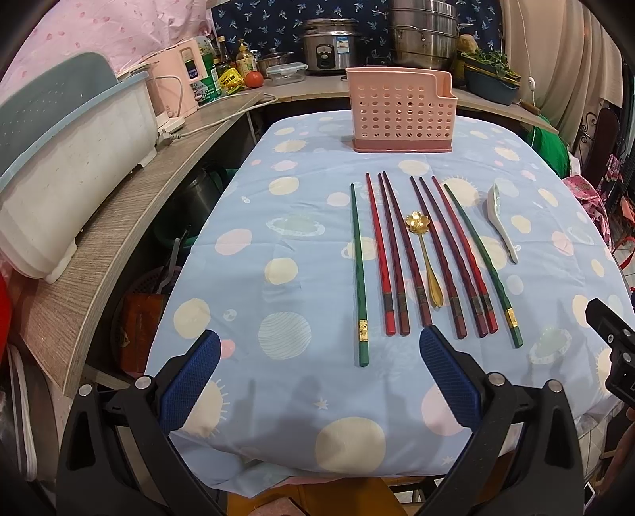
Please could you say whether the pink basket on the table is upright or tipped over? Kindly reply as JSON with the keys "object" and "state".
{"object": "pink basket", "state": "upright"}

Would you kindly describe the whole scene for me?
A table covered with a light blue patterned cloth holds red and green chopsticks, a gold spoon, a white spoon and a pink plastic basket. Behind and to the left is a wooden counter with pots, bottles and a large white tub. Two black gripper jaws with blue pads reach in from the bottom of the view.

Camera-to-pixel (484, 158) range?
348 millimetres.

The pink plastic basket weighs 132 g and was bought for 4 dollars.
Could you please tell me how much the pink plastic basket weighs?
132 g

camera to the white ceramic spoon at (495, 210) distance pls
245 millimetres.

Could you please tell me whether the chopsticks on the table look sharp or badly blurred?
They look reasonably sharp.

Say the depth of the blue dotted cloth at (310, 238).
275 millimetres.

